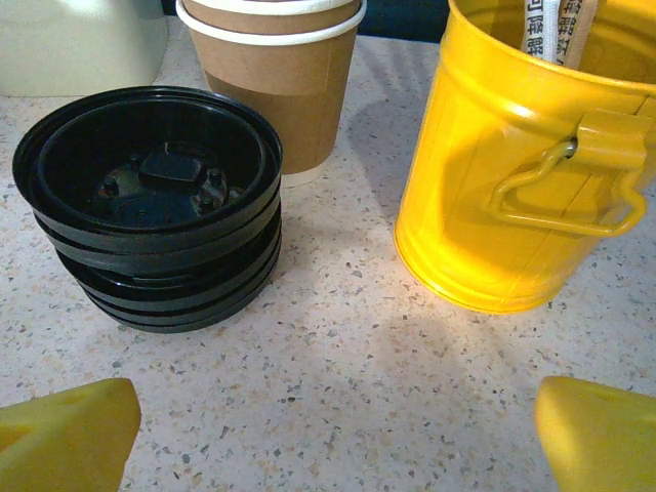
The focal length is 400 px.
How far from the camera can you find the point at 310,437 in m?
0.151

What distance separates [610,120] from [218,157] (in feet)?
0.456

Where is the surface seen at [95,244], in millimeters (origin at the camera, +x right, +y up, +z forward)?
(-71, 2, 121)

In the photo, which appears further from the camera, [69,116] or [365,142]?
[365,142]

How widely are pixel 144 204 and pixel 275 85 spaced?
0.276 feet

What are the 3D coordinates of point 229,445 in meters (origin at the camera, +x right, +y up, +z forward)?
(-0.037, -0.073, 0.148)

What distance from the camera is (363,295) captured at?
0.193 m

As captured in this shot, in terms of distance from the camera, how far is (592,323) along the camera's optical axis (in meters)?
0.188

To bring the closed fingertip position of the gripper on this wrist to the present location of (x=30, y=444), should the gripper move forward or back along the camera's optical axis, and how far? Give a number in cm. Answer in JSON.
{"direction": "back", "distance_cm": 2.9}

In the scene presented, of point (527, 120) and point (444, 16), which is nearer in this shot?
point (527, 120)

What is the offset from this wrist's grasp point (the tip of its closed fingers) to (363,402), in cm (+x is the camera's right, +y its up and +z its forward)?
(1.2, -2.6, 6.7)

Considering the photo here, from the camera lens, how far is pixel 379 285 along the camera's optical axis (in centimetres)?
19.7

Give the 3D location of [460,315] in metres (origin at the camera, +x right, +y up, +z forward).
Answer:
(0.062, -0.031, 0.188)

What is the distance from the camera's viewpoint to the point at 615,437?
0.069m

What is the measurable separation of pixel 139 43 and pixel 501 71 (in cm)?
27.2

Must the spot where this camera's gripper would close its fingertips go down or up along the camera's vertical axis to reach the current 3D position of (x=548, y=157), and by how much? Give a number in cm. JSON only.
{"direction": "up", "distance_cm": 6.2}

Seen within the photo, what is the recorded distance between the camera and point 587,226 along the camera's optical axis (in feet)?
0.436

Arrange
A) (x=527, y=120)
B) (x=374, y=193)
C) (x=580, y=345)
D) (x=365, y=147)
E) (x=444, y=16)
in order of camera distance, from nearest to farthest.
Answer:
(x=527, y=120) → (x=580, y=345) → (x=374, y=193) → (x=365, y=147) → (x=444, y=16)

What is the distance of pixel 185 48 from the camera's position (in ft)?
1.147

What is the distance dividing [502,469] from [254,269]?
12.1 centimetres

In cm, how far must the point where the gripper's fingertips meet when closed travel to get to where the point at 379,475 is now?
7.1

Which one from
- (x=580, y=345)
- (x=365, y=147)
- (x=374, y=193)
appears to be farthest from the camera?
(x=365, y=147)

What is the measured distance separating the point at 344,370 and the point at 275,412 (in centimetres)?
3.3

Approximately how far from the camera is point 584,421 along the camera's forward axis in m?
0.076

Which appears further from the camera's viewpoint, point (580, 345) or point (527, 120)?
point (580, 345)

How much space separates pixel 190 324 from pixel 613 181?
0.154 metres

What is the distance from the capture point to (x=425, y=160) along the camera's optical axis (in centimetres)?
16.3
